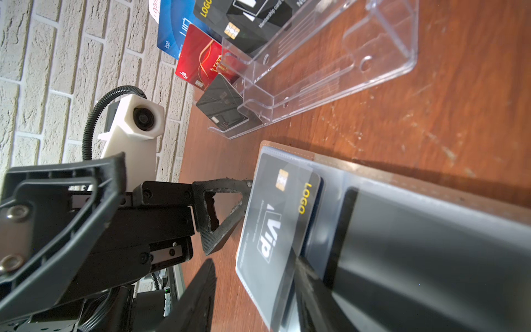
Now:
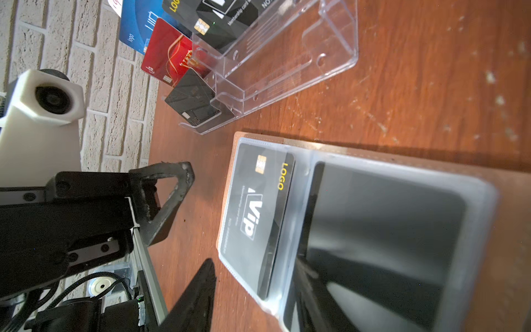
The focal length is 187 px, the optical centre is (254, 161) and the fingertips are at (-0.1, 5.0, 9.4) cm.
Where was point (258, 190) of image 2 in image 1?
[277, 209]
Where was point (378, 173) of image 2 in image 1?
[433, 215]
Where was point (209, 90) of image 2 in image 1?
[237, 94]
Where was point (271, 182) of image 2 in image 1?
[292, 202]
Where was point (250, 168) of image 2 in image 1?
[270, 182]
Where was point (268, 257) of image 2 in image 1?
[283, 287]
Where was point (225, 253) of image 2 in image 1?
[241, 268]
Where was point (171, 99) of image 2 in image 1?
[201, 102]
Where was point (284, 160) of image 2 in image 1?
[308, 179]
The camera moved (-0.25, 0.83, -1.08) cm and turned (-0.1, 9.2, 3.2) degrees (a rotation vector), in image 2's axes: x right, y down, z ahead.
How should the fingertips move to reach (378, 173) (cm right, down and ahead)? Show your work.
In image 1: (433, 215)
Lens distortion: small, but non-square pixels can throw off triangulation
Estimated depth ≈ 7.5 cm
Right of the camera = (x - centre x) · depth / focal length = (378 - 254) · 7.5 / 187 = 5.0 cm
Down from the camera = (y - centre y) · depth / focal length = (173 - 161) · 7.5 / 187 = 0.5 cm
From the fingertips = (right, down, depth) - fingertips = (5.0, 0.5, 7.5) - (-0.1, 5.0, 9.4) = (5.1, -4.5, -1.9) cm
Is that point where the fingertips would close? no
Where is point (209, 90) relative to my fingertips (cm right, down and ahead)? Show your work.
In image 1: (237, 94)
Lens distortion: small
Corrected for the turn = (237, 94) rotated by (0.1, -9.2, -3.2) degrees = (202, 94)
Disparity in x = 202 - 209 = -7 px, too small to triangulate
Estimated depth ≈ 16.9 cm
Right of the camera ≈ -4.0 cm
Down from the camera ≈ -6.0 cm
From the fingertips = (right, down, depth) - fingertips = (-4.0, -6.0, 16.9) - (-0.1, 5.0, 9.4) = (-3.9, -11.0, 7.5) cm
Is that point where the fingertips would close? no
